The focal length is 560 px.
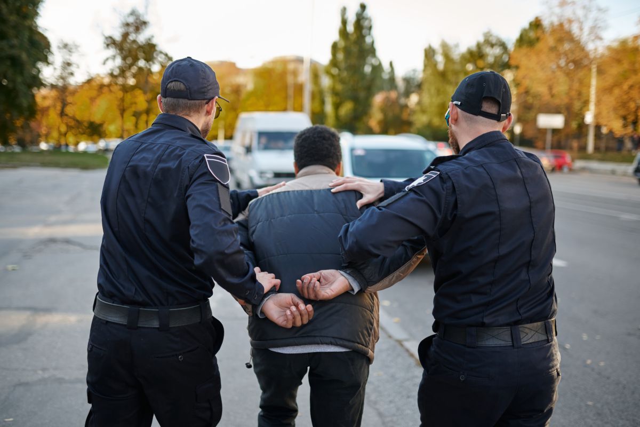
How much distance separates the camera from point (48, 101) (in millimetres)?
56344

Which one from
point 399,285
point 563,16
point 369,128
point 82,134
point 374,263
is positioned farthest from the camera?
point 369,128

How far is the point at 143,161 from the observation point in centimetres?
241

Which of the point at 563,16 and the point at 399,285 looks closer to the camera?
the point at 399,285

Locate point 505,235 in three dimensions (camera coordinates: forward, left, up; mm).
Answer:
(2260, -746, -89)

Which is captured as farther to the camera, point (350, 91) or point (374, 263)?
point (350, 91)

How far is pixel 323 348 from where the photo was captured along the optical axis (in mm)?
2643

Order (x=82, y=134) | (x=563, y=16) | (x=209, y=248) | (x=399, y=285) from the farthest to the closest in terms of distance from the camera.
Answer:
(x=82, y=134), (x=563, y=16), (x=399, y=285), (x=209, y=248)

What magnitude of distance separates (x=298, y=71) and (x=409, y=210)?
243 feet

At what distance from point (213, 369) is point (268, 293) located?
0.43 metres

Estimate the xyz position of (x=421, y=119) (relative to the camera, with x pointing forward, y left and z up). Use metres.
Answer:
(63.62, -11.45, 10.61)

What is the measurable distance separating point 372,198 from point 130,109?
44.9m

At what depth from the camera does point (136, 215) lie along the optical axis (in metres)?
2.41

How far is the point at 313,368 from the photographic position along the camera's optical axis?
8.81ft

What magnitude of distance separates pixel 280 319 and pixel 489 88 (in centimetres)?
138

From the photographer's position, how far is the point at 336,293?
2.60 metres

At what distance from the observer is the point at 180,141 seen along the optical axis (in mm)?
2451

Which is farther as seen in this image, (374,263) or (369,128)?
(369,128)

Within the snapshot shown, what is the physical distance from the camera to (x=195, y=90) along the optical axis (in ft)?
8.27

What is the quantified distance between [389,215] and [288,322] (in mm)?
752

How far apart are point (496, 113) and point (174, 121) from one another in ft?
4.65

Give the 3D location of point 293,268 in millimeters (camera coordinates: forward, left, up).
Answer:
(2701, 127, -266)

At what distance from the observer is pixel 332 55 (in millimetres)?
61219
